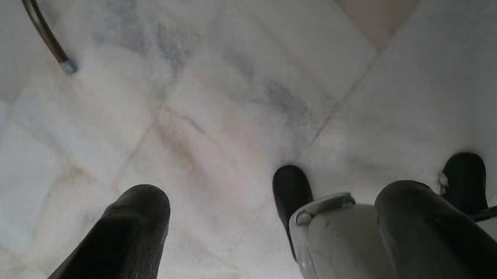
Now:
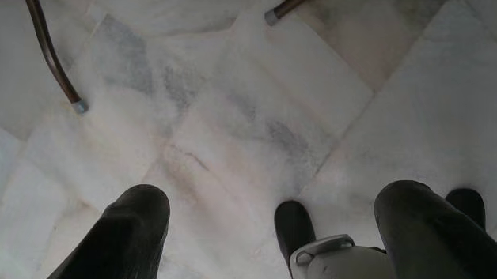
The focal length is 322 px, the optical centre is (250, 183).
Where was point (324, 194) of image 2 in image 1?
[323, 159]
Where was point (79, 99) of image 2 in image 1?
[67, 59]
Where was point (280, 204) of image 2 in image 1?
[279, 168]
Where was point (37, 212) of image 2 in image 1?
[30, 178]
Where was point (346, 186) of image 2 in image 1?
[346, 150]
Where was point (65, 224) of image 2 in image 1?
[59, 190]
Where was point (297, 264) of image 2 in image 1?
[297, 224]
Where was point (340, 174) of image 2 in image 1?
[340, 138]
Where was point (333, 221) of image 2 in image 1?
[332, 186]
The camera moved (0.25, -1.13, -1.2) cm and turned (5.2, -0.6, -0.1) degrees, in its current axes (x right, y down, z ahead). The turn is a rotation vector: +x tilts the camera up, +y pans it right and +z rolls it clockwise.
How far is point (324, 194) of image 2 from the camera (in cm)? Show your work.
Same point in image 1: (323, 159)
Lens distortion: small
Corrected for the turn = (323, 159) rotated by (-5.2, 0.6, 0.1) degrees = (326, 188)
Shift in y = 188 - 194 = -6 px, too small to triangulate
Depth ≈ 58.3 cm
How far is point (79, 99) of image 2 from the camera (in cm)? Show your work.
Same point in image 1: (67, 59)
Lens distortion: small
Corrected for the turn = (67, 59) rotated by (-5.2, 0.6, 0.1) degrees = (77, 92)
Shift in y = 92 - 99 = -7 px, too small to triangulate
Depth ≈ 61.5 cm
